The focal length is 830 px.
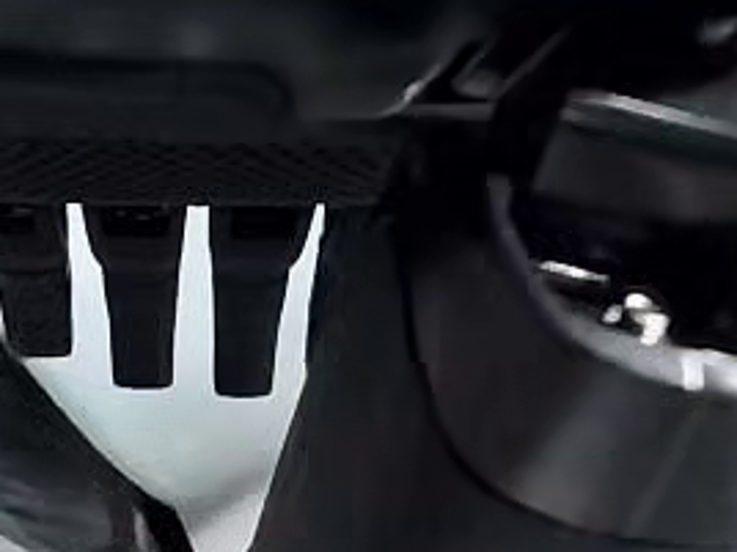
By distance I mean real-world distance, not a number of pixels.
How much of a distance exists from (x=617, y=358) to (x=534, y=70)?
0.02 m

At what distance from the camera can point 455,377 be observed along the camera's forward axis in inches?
2.46

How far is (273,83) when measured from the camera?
6.2cm

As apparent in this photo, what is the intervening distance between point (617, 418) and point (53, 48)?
0.05 m

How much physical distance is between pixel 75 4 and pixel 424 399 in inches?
1.47

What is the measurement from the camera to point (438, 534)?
2.59 inches

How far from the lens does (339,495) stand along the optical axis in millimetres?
71

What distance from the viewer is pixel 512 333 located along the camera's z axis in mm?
60

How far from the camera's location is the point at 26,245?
12.3cm

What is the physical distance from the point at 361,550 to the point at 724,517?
0.088ft

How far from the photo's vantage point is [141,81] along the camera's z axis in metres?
0.06

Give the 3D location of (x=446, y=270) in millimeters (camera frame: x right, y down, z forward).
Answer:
(5, 0, 63)

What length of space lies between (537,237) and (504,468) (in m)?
0.02

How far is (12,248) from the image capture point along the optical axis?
0.12 metres

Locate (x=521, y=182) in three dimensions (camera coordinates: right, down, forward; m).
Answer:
(0.011, -0.007, 0.064)

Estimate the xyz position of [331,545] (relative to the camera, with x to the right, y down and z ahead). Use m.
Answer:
(-0.003, 0.024, 0.072)

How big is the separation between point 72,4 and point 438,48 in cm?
2.5

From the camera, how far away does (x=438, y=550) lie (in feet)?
0.22
